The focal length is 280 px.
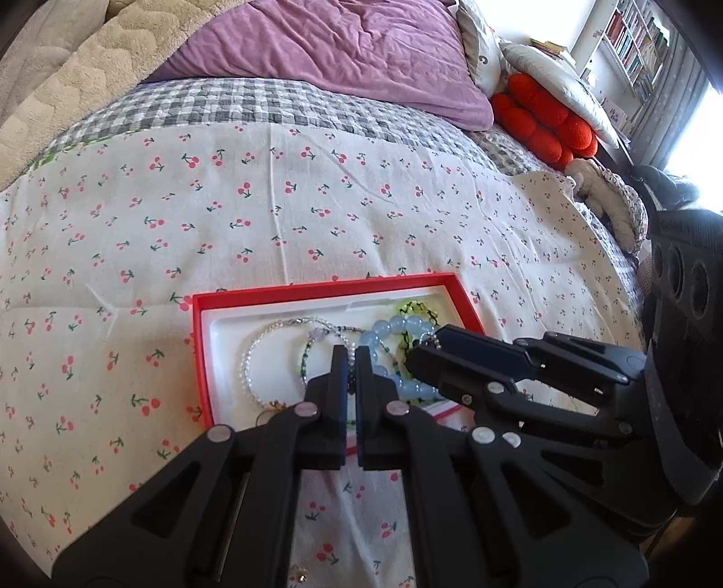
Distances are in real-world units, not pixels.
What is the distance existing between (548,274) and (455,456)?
15.10 inches

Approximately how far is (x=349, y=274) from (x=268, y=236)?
74 millimetres

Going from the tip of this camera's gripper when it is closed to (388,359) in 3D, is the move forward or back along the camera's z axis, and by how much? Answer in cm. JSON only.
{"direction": "forward", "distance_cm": 3.2}

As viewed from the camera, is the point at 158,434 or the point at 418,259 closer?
the point at 158,434

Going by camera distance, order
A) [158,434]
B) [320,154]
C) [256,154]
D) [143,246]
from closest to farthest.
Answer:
[158,434] → [143,246] → [256,154] → [320,154]

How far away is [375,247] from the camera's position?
0.255 meters

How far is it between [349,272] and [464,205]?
0.720 ft

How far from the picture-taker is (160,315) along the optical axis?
0.506ft

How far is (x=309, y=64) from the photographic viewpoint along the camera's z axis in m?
0.377

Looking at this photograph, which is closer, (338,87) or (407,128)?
(407,128)

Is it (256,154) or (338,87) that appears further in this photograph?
(338,87)

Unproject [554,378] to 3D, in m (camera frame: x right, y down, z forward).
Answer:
(0.104, 0.047, 0.107)

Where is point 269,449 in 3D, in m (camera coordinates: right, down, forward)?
(-0.021, 0.042, 0.060)

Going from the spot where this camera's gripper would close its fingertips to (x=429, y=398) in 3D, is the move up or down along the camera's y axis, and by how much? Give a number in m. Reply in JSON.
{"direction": "down", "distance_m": 0.032}

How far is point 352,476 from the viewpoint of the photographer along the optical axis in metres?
0.143

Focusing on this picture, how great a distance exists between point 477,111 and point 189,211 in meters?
0.668

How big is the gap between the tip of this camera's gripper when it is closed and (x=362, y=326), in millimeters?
40

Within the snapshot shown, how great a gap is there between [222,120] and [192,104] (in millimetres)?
66

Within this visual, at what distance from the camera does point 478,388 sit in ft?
0.321

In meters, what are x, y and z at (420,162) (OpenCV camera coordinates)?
(0.090, -0.158, 0.325)

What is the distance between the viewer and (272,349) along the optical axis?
144mm

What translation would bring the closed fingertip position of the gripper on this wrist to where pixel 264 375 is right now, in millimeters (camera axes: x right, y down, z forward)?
(-45, 12, 5)

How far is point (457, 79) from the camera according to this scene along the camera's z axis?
49.4 cm

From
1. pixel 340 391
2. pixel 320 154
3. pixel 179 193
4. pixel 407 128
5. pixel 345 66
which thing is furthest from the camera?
pixel 345 66

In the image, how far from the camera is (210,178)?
22.4 cm

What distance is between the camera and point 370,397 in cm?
8.3

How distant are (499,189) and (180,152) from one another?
437mm
